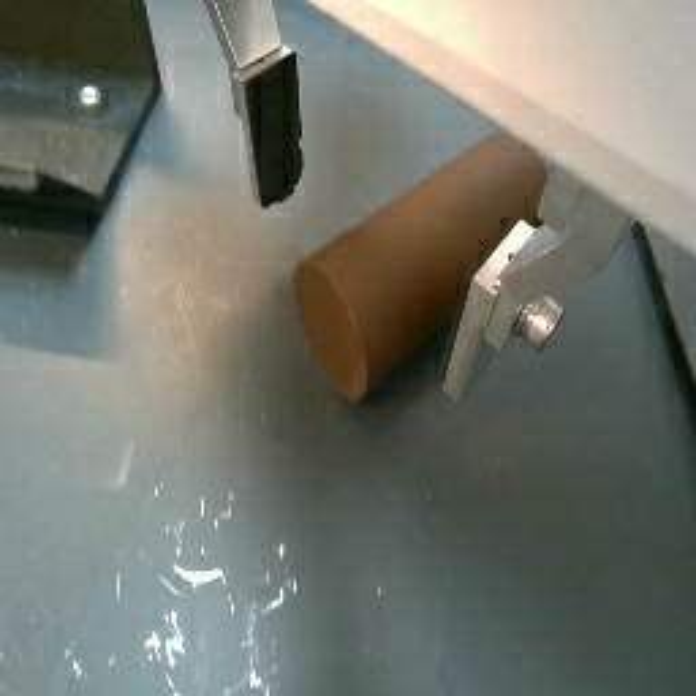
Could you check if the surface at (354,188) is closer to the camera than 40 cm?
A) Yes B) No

A) Yes

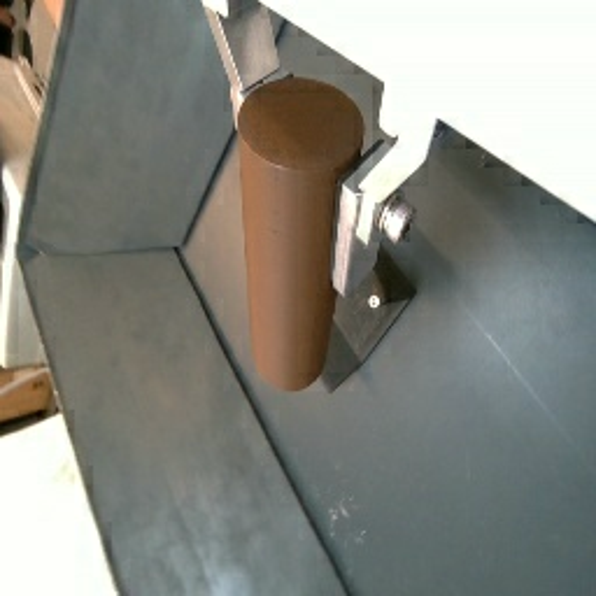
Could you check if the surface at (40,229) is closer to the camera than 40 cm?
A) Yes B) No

B) No

